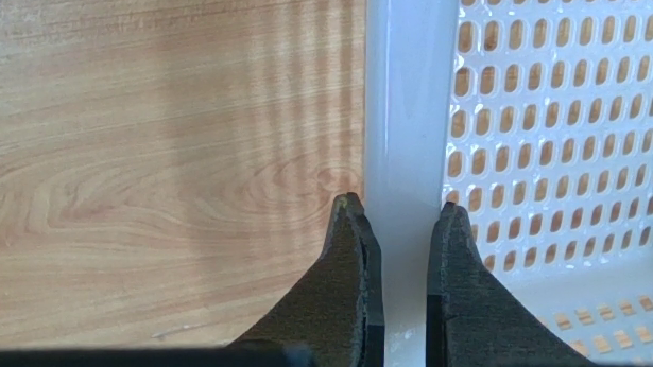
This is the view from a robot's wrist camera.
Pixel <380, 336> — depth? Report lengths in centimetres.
8.0 centimetres

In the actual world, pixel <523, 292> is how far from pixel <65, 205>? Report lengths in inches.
7.0 inches

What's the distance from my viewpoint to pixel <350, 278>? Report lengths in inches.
3.9 inches

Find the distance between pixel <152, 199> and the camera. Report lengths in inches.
9.2 inches

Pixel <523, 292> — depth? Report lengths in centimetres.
28.5 centimetres

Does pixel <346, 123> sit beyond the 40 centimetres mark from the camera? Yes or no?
no

